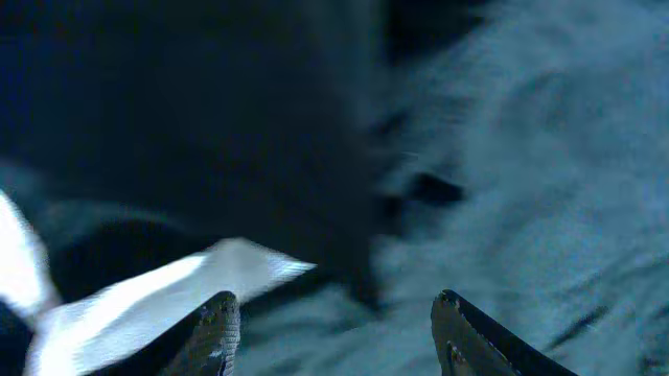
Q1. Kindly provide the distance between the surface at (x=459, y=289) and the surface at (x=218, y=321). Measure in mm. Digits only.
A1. 136

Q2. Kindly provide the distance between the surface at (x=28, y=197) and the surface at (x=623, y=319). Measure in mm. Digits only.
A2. 314

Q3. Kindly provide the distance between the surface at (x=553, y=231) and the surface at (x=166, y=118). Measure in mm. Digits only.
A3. 188

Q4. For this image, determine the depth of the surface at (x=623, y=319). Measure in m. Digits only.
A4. 0.207

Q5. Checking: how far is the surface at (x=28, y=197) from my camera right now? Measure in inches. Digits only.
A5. 5.0

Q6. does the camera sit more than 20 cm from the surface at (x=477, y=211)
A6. No.

